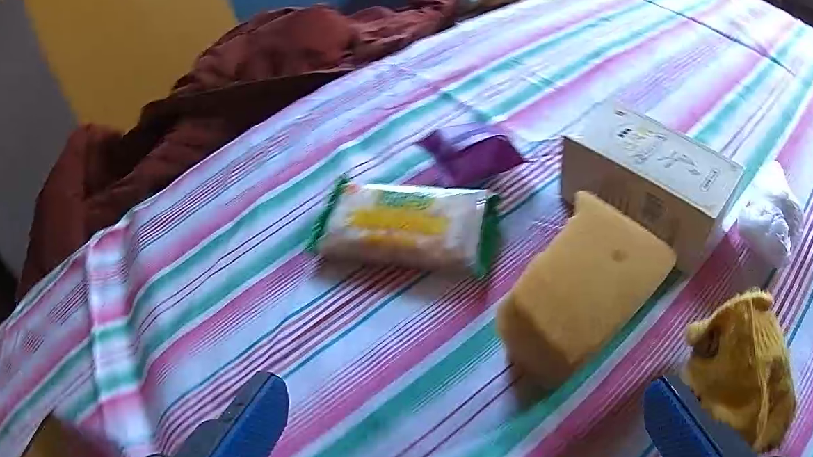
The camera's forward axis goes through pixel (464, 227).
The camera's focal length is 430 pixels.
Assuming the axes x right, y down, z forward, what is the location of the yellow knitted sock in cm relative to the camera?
(10.1, 4.1, 12.5)
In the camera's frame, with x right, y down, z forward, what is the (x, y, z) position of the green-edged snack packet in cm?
(-3.1, -1.1, 23.9)
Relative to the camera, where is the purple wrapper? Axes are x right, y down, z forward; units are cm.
(0.4, -6.0, 26.0)
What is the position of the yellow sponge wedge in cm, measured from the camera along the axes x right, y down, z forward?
(4.7, 1.8, 16.6)
